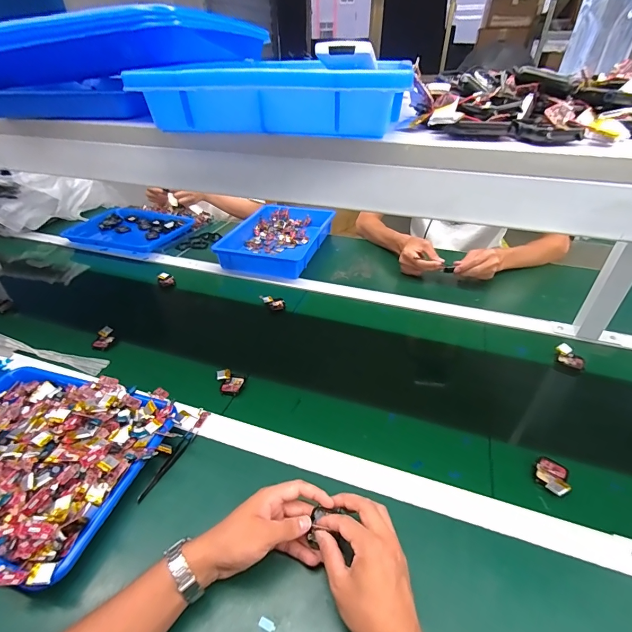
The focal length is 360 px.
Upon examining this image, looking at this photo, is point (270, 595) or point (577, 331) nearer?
point (270, 595)

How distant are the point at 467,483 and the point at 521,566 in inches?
3.99

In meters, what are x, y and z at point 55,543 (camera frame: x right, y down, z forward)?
(-0.284, 0.248, 0.390)

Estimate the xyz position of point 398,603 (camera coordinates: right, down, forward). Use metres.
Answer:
(0.075, 0.258, 0.321)

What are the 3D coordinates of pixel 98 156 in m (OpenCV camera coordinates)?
(-0.216, -0.158, 0.355)

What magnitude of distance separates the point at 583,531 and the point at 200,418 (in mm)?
527

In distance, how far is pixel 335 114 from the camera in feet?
0.859

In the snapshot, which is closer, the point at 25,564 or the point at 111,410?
the point at 25,564

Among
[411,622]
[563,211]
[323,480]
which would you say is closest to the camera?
[563,211]

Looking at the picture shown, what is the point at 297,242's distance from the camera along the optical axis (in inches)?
40.40

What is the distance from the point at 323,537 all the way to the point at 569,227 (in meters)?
0.371

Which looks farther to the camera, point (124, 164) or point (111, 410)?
point (111, 410)

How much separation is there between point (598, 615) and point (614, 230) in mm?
387

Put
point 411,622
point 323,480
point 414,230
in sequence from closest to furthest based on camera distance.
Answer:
point 411,622 < point 323,480 < point 414,230

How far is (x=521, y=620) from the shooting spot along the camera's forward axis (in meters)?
0.365

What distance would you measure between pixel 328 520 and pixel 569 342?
1.983 ft

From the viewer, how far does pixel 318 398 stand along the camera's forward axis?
58.7cm

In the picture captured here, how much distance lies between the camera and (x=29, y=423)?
0.493 metres

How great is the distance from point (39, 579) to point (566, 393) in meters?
0.914

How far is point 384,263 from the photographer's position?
3.100 feet

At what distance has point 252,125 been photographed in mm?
284

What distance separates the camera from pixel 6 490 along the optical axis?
16.47 inches

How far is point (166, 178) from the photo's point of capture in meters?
0.352
